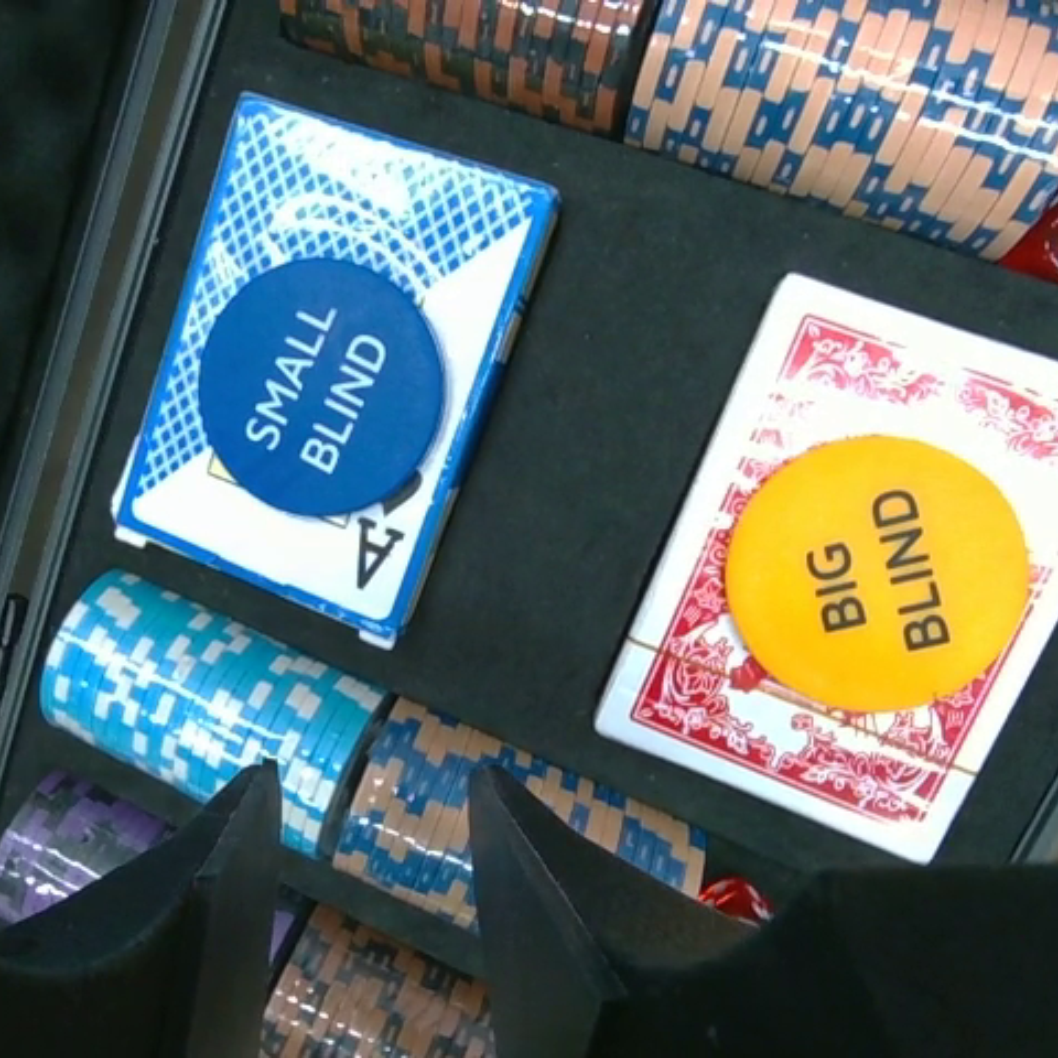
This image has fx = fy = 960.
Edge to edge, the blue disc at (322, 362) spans five centimetres.
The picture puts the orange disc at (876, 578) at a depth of seventeen centimetres.
